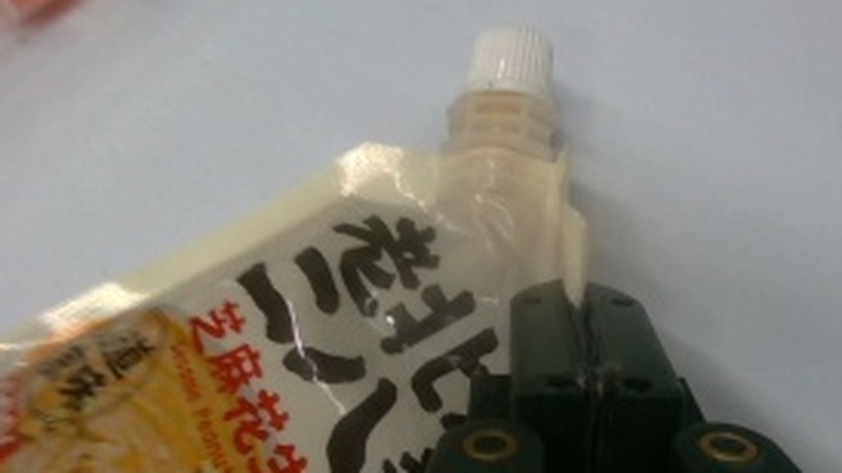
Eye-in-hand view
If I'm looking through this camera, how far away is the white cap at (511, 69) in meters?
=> 0.131
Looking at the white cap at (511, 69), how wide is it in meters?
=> 0.016
